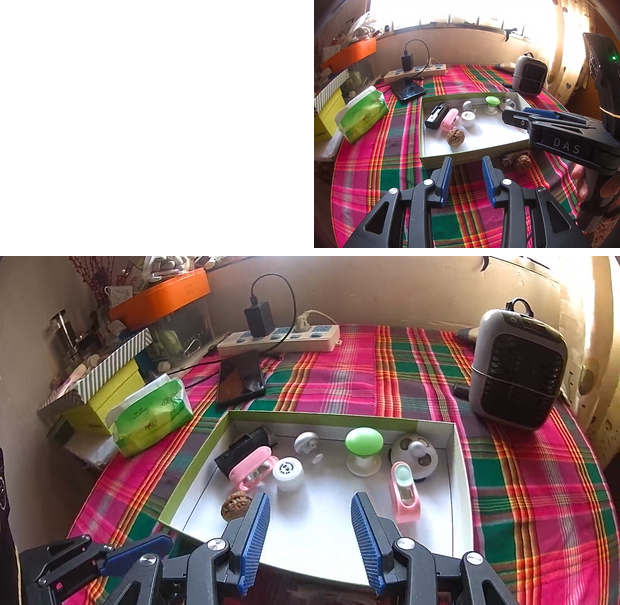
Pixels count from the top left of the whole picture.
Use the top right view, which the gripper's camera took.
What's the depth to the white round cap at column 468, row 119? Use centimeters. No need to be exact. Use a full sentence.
The range from the camera to the white round cap at column 468, row 119 is 22 centimeters.
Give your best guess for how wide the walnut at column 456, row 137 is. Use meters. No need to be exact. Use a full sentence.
The estimated width of the walnut at column 456, row 137 is 0.03 meters.
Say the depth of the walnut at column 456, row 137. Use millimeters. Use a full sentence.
The walnut at column 456, row 137 has a depth from the camera of 182 millimeters.
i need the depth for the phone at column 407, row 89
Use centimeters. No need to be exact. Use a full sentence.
The depth of the phone at column 407, row 89 is 31 centimeters.
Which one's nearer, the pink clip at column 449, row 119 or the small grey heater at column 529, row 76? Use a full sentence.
Of the pink clip at column 449, row 119 and the small grey heater at column 529, row 76, the camera is closer to the pink clip.
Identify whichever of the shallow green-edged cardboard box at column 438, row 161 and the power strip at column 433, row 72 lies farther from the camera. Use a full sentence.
Checking the shallow green-edged cardboard box at column 438, row 161 against the power strip at column 433, row 72, the farther from the camera turns out to be the power strip.
